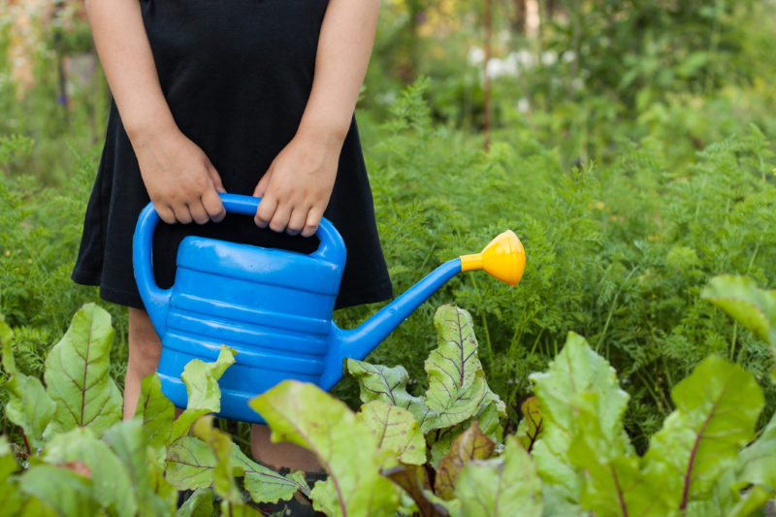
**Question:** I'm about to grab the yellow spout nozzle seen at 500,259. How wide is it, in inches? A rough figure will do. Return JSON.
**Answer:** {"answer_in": 2}

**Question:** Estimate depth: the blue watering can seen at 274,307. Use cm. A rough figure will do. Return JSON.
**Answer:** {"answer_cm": 118}

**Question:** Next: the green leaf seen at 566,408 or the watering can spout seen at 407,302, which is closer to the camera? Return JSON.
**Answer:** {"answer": "green leaf"}

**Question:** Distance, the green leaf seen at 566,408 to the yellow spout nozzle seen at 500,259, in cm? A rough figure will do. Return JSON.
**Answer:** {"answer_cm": 23}

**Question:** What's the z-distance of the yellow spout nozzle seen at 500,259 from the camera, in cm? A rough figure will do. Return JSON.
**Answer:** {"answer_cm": 121}

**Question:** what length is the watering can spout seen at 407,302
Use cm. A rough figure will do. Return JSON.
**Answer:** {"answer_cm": 26}

